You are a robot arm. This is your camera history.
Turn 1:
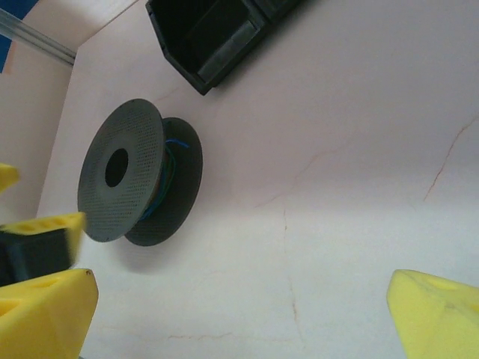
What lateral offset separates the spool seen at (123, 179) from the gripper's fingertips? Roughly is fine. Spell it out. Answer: Left six inches
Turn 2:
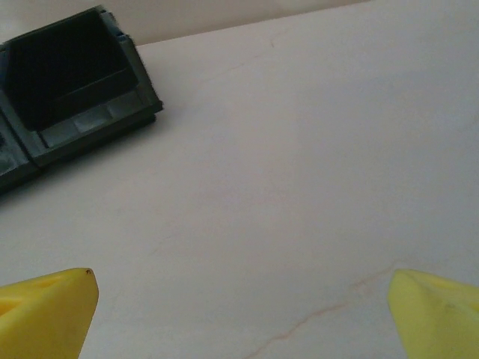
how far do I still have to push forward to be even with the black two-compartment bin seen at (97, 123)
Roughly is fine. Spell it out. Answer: Seven inches
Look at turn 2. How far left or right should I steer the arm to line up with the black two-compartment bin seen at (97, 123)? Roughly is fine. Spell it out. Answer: Left five inches
